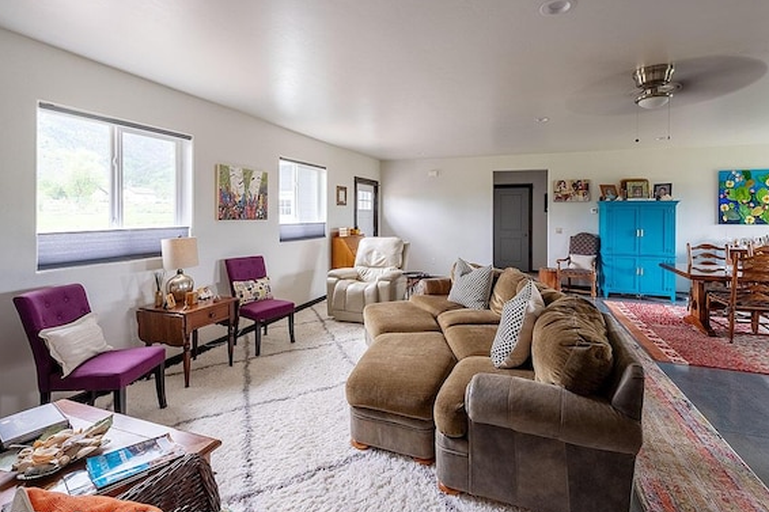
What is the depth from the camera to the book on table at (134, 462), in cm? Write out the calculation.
Opposite edges: (89, 478), (179, 445)
Real size parallel to the image plane ≈ 34.7 cm
Size in the image = √((179 − 89)² + (478 − 445)²) = 96 px
Focal length ≈ 390 px
Depth = focal length × real size ÷ size in the image = 390 × 34.7 ÷ 96 = 141.0 cm
